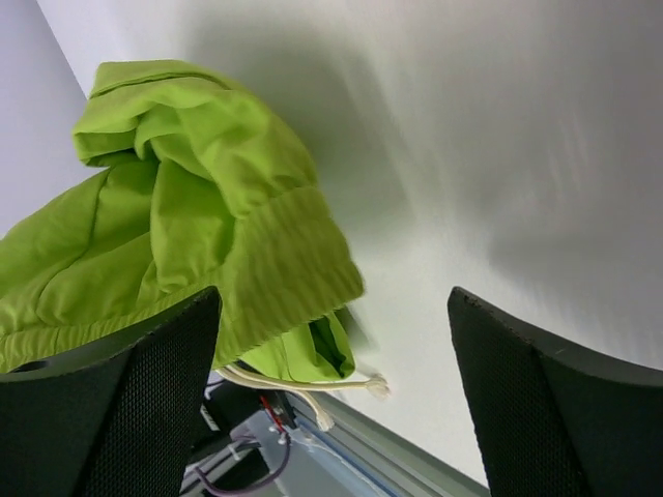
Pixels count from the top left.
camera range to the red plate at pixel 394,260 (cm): can't see any red plate
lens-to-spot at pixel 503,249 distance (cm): 16.7
